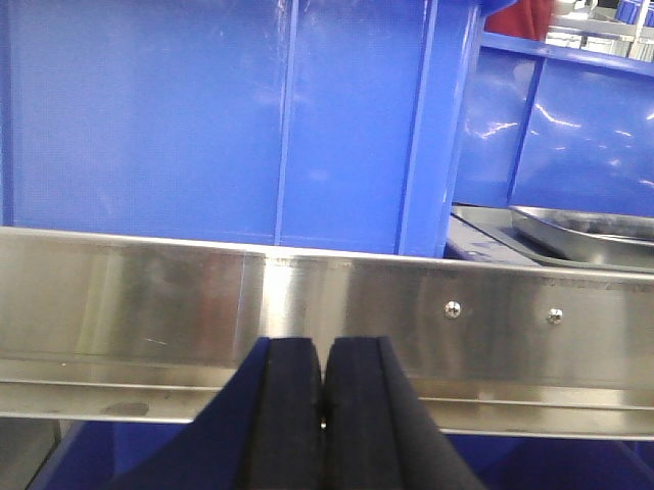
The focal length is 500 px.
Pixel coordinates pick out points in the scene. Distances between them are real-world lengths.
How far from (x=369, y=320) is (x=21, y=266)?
0.18 m

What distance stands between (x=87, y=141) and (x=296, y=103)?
0.371 feet

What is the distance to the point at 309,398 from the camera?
0.09m

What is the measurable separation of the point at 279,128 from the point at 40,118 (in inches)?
4.93

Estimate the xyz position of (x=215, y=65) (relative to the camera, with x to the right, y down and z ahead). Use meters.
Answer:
(-0.052, -0.082, 0.265)

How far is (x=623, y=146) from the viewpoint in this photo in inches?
22.83

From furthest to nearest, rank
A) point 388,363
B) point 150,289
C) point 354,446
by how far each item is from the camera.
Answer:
1. point 150,289
2. point 388,363
3. point 354,446

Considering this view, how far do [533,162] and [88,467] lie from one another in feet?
2.15

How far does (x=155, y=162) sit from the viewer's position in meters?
0.27

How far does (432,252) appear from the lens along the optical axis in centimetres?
29.1

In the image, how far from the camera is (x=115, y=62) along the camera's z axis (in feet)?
0.86

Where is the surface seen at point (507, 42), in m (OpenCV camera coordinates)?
(0.197, -0.185, 0.521)

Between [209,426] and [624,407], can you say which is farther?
[624,407]

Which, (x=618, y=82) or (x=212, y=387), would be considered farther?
(x=618, y=82)

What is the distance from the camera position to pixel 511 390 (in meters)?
0.28

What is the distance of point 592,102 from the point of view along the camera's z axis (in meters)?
0.56

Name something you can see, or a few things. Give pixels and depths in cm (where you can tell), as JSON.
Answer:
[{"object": "rail", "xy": [154, 307], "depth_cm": 26.0}, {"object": "silver tray", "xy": [588, 230]}, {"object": "tall blue bin", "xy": [236, 123], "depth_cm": 27.3}]

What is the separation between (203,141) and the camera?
0.27 metres
